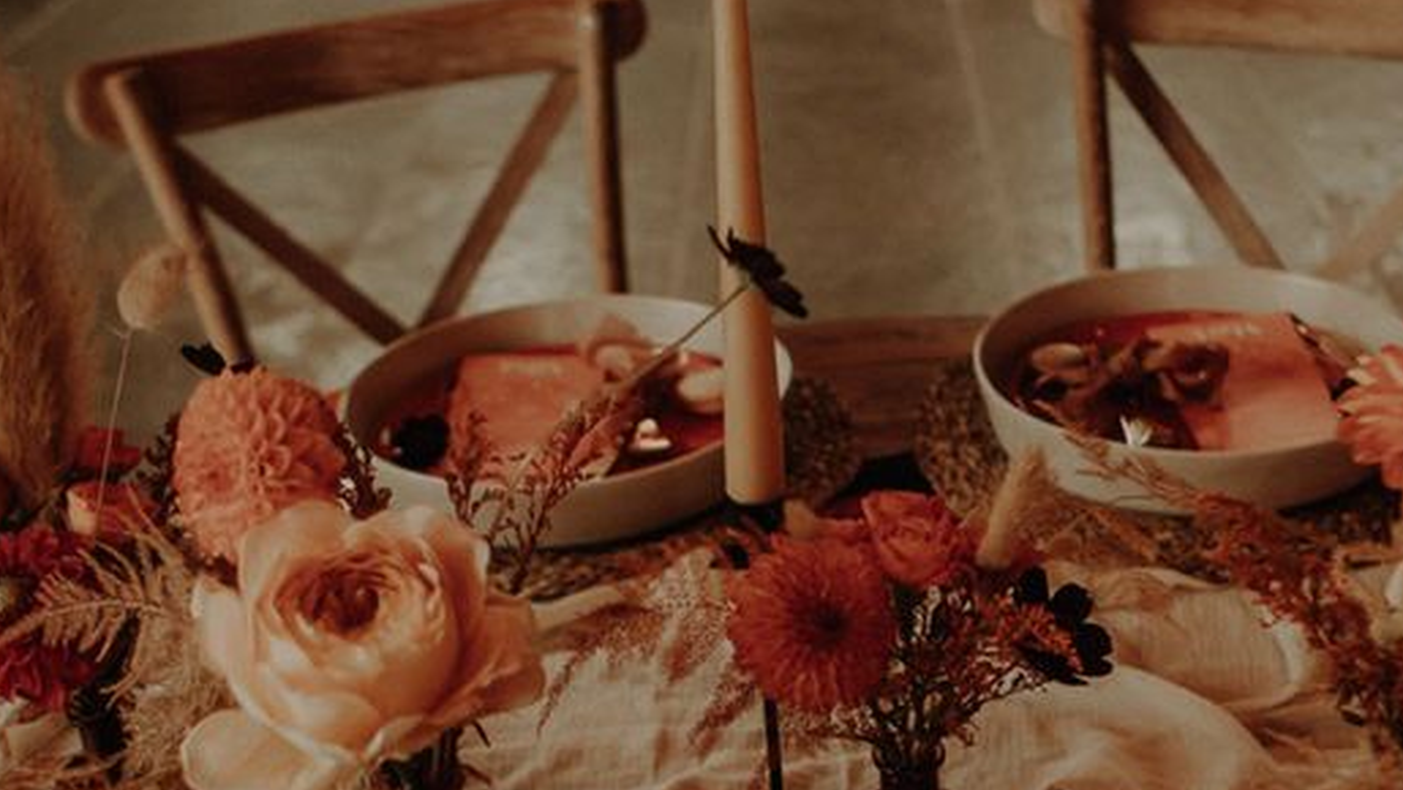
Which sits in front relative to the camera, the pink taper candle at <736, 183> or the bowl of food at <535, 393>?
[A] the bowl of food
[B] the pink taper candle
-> B
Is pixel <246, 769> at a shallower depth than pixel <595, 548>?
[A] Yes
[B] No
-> A
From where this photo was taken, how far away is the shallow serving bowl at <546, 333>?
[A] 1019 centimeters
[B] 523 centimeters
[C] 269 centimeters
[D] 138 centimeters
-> D
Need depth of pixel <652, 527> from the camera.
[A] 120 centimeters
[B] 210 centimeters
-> A
